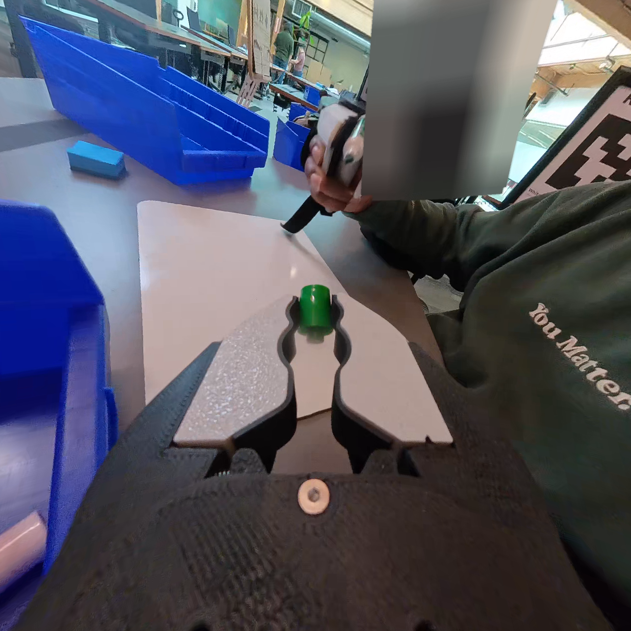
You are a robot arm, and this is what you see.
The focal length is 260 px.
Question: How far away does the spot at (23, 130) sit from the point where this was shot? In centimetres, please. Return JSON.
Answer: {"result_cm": 35.6}

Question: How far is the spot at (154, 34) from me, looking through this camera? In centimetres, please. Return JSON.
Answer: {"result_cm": 244.5}

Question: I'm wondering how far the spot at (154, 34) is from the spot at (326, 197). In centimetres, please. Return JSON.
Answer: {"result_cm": 358.3}

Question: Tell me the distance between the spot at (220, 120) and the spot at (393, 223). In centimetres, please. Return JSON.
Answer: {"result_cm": 40.8}

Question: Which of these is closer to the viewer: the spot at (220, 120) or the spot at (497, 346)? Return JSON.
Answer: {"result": "spot at (497, 346)"}

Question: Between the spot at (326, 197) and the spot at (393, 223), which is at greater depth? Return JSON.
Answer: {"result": "spot at (393, 223)"}

